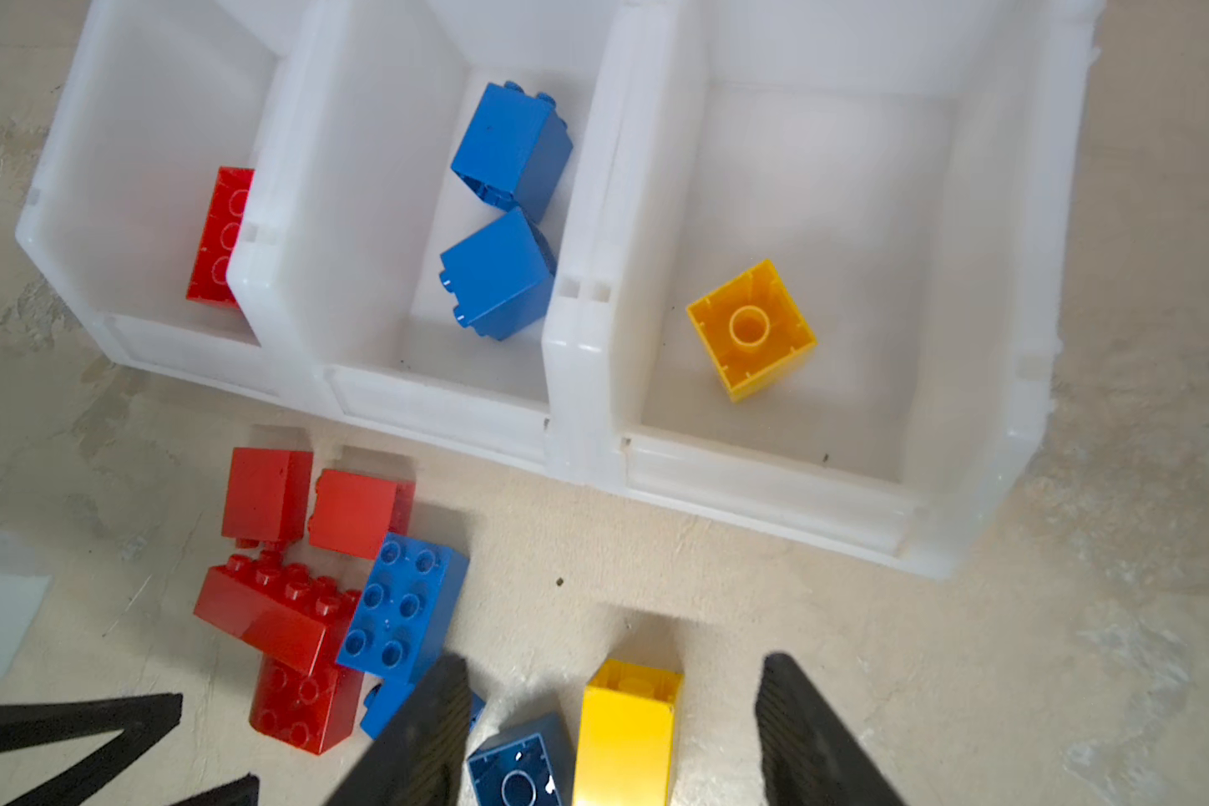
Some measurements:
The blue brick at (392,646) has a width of 0.04 m.
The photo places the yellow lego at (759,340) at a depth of 0.19 m.
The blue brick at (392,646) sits 0.22 m from the camera.
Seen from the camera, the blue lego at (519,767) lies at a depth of 0.21 m.
